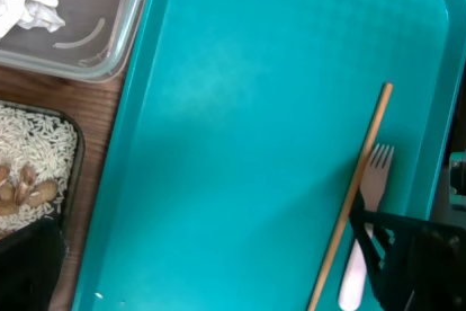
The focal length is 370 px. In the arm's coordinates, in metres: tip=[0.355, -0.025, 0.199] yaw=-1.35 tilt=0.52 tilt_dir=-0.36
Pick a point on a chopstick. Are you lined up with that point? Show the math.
Chopstick: pixel (387, 87)
Going straight down, the gripper lands at: (159, 143)
Offset right in the image ≈ 0.211 m
Offset up in the image ≈ 0.049 m
Image right, in the arm's axes = (cos(yaw), sin(yaw)) = (cos(-1.35), sin(-1.35)) = (0.219, -0.976)
Image up, in the arm's axes = (-sin(yaw), cos(yaw)) = (0.976, 0.219)
Move = offset right · image right + offset up · image up = 0.211 · (0.219, -0.976) + 0.049 · (0.976, 0.219) = (0.094, -0.195) m
New position = tip + move = (0.355, -0.025) + (0.094, -0.195) = (0.449, -0.220) m
Length of the move = √(0.094² + (-0.195)²) = 0.216 m
Lined up (within 0.02 m)? 0.216 ≥ 0.02, so no
